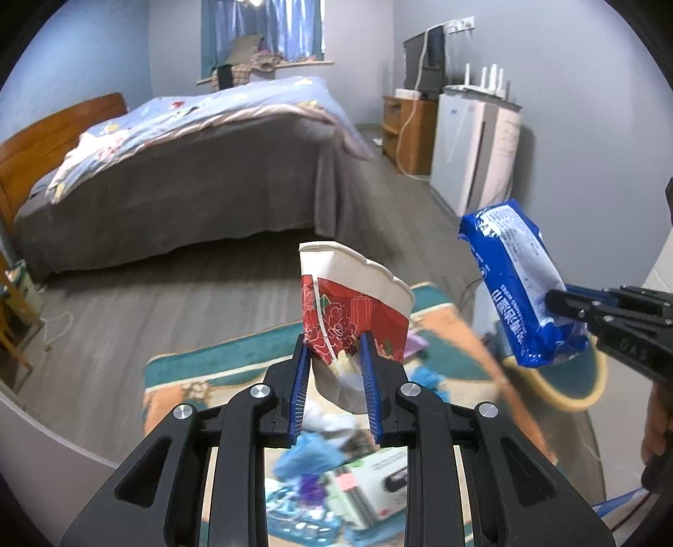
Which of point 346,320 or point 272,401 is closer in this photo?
point 272,401

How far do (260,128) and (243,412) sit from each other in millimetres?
697

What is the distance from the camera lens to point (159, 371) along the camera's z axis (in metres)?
0.307

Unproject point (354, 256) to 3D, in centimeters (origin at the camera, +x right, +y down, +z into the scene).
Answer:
(0.9, -1.0, 12.4)

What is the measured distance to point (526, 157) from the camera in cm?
78.6

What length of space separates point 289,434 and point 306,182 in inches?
26.17

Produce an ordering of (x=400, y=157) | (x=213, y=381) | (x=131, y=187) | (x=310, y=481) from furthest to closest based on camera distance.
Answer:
(x=400, y=157) > (x=131, y=187) > (x=213, y=381) > (x=310, y=481)

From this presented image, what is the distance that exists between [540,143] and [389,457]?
114.0 cm

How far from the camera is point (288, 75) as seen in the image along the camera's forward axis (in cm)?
227.5

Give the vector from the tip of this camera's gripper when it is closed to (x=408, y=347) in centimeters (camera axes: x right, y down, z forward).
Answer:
(9.8, 5.9, 20.2)

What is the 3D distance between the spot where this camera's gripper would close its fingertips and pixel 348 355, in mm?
19

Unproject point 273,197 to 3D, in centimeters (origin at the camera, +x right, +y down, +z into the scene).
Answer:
(-17.5, -22.2, 68.3)

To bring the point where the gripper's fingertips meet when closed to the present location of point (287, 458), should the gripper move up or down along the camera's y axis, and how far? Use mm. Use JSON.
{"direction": "down", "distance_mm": 158}

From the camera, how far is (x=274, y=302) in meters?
0.738

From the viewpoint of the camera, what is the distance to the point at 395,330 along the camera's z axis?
14.0 centimetres

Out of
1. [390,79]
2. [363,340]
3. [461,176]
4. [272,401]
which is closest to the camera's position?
[272,401]

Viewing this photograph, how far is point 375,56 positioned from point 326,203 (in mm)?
2830

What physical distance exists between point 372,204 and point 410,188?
0.334 metres

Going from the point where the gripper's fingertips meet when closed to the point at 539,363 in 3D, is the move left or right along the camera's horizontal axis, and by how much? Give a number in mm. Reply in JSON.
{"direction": "right", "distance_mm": 143}

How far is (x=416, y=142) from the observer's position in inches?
54.07

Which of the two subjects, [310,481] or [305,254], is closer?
[305,254]

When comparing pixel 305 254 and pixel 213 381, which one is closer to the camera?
pixel 305 254

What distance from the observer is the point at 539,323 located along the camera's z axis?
0.477 feet

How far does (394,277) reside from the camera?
0.468 feet

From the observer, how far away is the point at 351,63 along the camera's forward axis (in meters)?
2.220

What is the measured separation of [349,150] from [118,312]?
3.177 ft

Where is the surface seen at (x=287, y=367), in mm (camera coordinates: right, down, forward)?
(-19, 34, 93)
